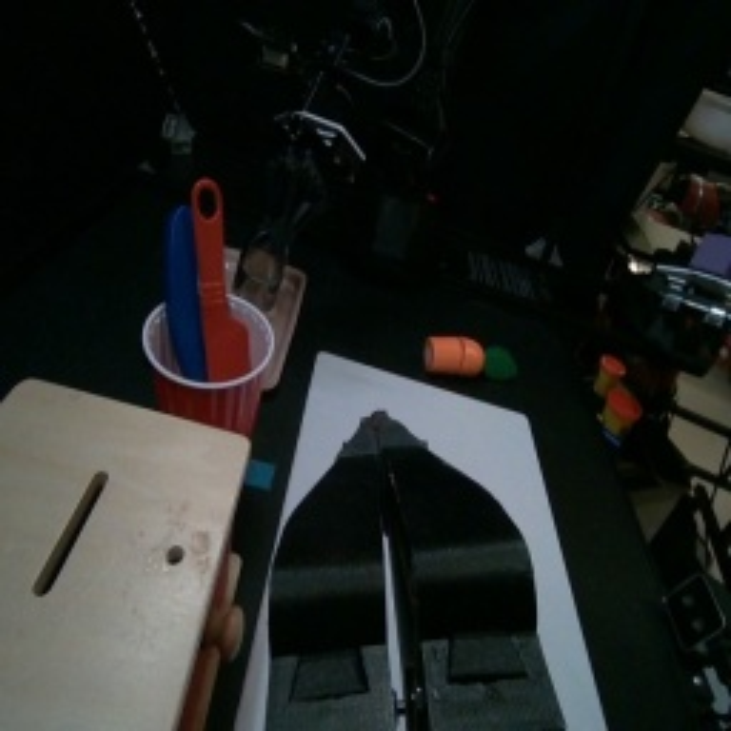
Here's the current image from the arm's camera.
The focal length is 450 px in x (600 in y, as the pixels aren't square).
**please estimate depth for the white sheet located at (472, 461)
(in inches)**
19.3 inches

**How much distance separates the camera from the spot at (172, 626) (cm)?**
20.2 centimeters

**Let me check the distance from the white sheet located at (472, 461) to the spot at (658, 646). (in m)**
0.206 meters

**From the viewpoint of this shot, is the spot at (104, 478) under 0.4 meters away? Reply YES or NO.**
YES

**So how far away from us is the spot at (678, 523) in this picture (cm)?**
152.4 centimeters

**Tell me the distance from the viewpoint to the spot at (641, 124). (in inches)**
29.4 inches

